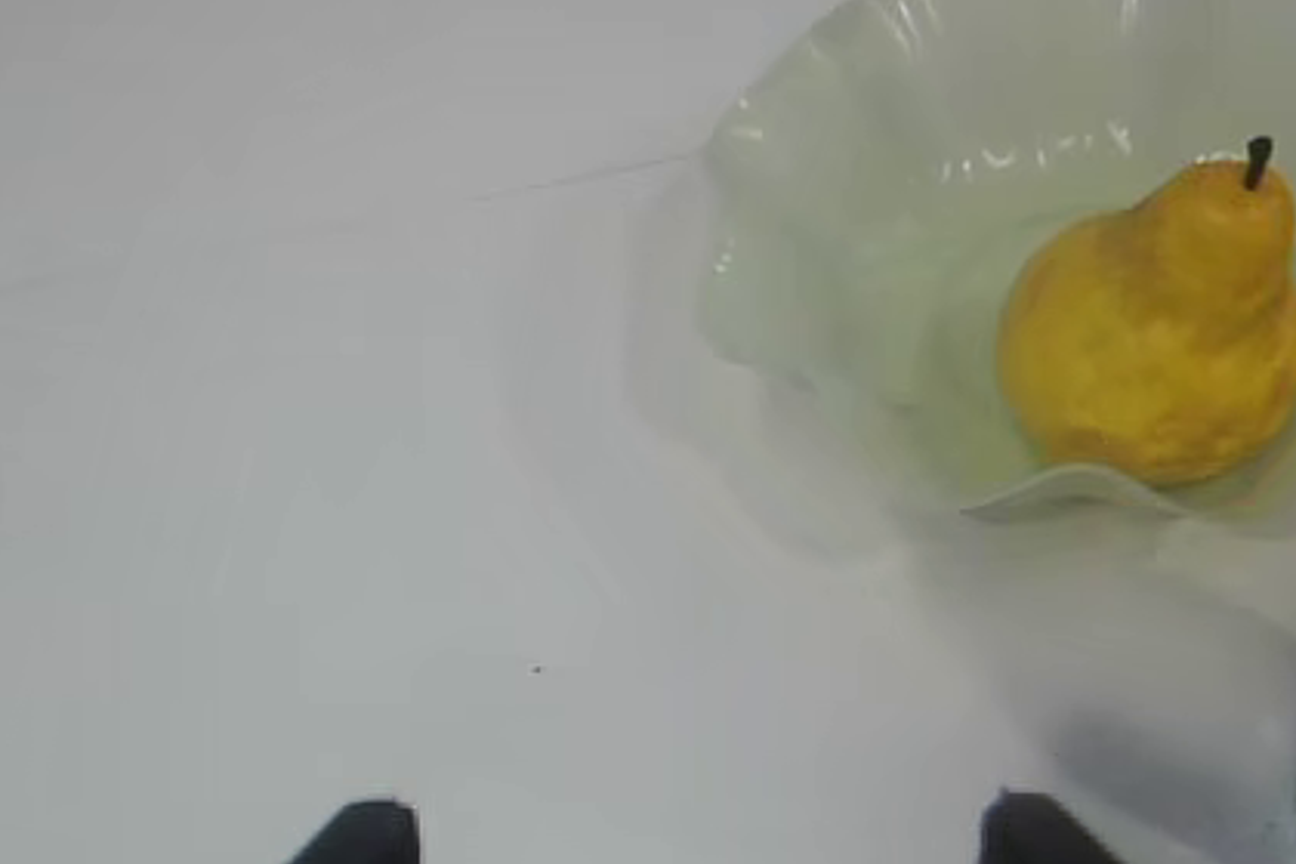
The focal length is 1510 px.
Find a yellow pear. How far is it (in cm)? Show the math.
Position in the image: (1152, 331)
Endpoints: (1110, 213), (1233, 465)
Size in pixels = √((1233 - 1110)² + (465 - 213)²) = 280 px
Real size ≈ 6.7 cm
Distance = focal length · real size / size in pixels = 1510 · 6.7 / 280 = 36.1 cm
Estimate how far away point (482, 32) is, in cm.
56.4
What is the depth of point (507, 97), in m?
0.537
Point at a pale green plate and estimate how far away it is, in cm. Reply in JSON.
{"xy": [1010, 91], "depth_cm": 46.5}
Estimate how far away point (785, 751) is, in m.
0.367
